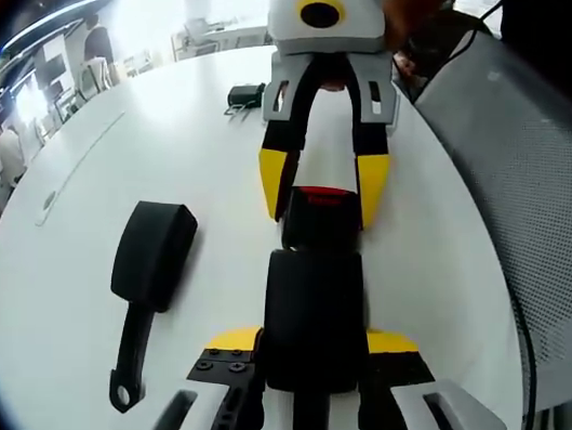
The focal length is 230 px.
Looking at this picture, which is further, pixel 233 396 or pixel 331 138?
pixel 331 138

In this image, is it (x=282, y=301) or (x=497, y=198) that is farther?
(x=497, y=198)

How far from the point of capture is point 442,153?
0.703 ft

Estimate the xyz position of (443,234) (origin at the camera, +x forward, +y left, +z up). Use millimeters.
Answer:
(150, -124, -15)

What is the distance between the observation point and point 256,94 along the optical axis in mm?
276

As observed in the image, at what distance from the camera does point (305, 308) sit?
98 millimetres

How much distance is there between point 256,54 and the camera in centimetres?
51.7

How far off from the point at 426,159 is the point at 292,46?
0.573 feet

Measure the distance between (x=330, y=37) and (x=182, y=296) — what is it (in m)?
0.20

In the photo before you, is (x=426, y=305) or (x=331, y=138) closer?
(x=426, y=305)

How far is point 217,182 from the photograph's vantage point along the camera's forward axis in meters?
0.20

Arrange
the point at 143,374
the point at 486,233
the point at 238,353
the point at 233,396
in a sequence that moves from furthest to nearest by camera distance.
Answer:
1. the point at 486,233
2. the point at 143,374
3. the point at 238,353
4. the point at 233,396

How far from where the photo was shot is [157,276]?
0.12 meters

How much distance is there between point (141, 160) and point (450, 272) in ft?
1.09

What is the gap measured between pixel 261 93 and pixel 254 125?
0.06 meters

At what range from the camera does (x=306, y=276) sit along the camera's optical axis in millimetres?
106

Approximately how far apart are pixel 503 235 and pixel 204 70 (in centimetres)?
63.8

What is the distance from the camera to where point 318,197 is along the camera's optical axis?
144 mm

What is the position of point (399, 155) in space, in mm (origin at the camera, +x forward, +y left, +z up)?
(210, -116, 62)

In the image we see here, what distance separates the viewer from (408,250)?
0.475ft

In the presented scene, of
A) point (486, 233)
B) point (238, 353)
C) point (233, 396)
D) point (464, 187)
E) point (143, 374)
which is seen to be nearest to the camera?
point (233, 396)

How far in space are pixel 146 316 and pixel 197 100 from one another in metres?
0.33

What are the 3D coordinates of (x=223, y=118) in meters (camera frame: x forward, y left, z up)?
(0.273, 0.084, 0.125)
